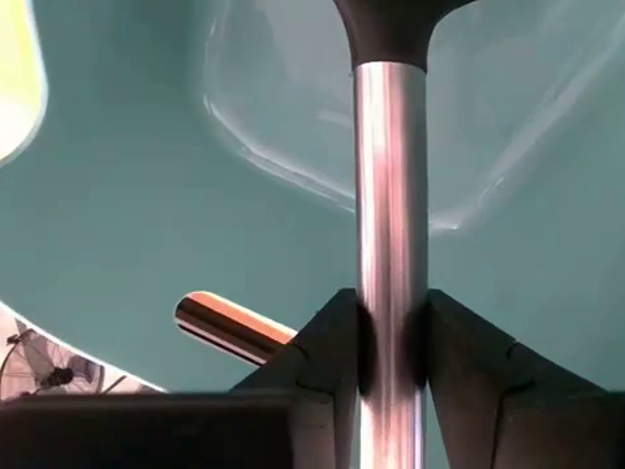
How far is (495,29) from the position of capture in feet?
0.51

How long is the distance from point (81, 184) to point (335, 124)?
0.11 meters

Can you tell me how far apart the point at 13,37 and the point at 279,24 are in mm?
151

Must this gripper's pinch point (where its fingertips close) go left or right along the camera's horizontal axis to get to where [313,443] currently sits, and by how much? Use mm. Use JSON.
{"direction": "left", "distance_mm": 21}

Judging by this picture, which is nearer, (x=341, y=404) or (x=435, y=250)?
(x=341, y=404)

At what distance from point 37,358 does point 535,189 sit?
2.79 metres

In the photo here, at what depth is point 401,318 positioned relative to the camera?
0.292 ft

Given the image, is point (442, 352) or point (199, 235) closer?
point (442, 352)

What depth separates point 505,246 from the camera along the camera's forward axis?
173 mm

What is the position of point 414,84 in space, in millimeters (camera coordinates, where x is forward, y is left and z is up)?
(88, -22, 32)

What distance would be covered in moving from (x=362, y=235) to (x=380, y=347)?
0.080ft

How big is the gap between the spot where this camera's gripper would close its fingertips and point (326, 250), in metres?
0.10

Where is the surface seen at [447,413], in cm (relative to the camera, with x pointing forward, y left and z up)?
(7.9, -2.6, -3.5)

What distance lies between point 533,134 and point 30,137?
186 millimetres

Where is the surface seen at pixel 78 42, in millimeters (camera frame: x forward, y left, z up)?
(142, 74, 61)

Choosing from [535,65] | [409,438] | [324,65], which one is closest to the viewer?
[409,438]

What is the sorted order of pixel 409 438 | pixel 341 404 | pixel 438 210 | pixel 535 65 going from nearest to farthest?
pixel 341 404 → pixel 409 438 → pixel 535 65 → pixel 438 210

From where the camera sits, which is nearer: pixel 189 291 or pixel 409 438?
pixel 409 438

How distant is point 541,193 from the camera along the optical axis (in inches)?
6.56

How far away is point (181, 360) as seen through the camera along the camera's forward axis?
163 mm

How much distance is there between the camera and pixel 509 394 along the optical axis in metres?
0.06

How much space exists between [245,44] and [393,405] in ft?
0.53

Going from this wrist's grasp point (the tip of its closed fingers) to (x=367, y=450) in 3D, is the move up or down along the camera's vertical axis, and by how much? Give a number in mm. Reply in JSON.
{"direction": "down", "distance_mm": 27}

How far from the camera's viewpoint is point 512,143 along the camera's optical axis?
17.3cm

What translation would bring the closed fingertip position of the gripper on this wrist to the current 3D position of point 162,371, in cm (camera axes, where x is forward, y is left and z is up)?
(5.1, 7.5, -3.0)

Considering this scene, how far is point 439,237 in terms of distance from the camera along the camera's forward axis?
0.21m

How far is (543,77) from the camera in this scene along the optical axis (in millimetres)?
155
